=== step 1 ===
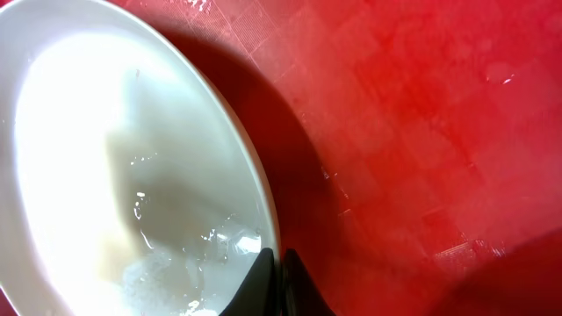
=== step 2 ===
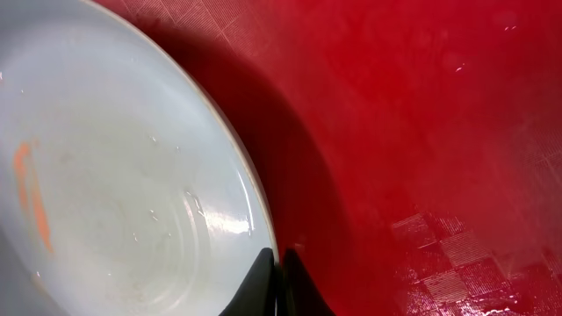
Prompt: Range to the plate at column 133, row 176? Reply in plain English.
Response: The plate at column 133, row 176 is at a depth of 115 millimeters.

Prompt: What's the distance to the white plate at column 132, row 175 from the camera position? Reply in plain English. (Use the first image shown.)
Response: The z-distance from the camera to the white plate at column 132, row 175 is 129 millimeters.

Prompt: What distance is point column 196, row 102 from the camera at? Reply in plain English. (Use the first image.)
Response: The camera sees point column 196, row 102 at a depth of 107 millimeters.

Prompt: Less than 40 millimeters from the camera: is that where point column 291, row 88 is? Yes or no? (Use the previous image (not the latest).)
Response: no

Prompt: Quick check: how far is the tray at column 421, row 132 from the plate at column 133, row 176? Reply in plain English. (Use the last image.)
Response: From the tray at column 421, row 132 to the plate at column 133, row 176 it is 109 millimeters.

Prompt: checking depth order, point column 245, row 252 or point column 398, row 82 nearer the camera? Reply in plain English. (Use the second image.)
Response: Of point column 245, row 252 and point column 398, row 82, the shallower in depth is point column 398, row 82.

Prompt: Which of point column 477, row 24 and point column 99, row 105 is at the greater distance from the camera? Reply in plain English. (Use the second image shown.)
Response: Measured from the camera, the farther of point column 477, row 24 and point column 99, row 105 is point column 99, row 105.

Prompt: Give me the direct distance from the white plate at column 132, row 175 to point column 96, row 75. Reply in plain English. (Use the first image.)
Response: The distance separating the white plate at column 132, row 175 and point column 96, row 75 is roughly 46 millimeters.

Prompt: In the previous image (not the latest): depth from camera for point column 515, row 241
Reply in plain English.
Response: The distance from the camera to point column 515, row 241 is 81 millimeters.

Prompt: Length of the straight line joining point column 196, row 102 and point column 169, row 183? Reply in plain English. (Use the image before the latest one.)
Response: The distance of point column 196, row 102 from point column 169, row 183 is about 39 millimeters.

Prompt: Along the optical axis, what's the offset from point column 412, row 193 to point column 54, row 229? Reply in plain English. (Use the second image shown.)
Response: The distance from the camera to point column 54, row 229 exceeds that to point column 412, row 193 by 43 millimeters.

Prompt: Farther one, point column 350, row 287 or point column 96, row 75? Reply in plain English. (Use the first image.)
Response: Of point column 350, row 287 and point column 96, row 75, the more distant from the viewpoint is point column 96, row 75.

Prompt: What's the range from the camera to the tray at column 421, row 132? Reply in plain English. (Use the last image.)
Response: From where the picture was taken, the tray at column 421, row 132 is about 90 millimeters away.

